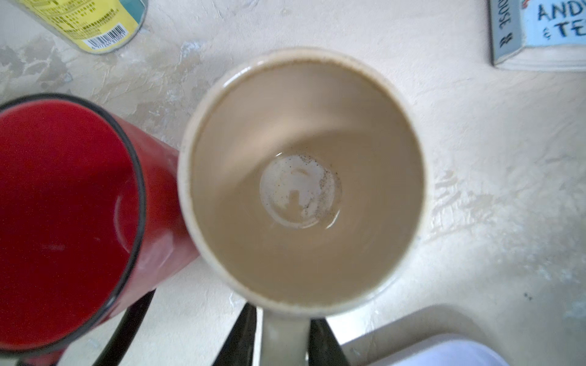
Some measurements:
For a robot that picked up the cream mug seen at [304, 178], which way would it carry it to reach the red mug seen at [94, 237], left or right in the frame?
left

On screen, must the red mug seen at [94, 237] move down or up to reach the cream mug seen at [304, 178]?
up

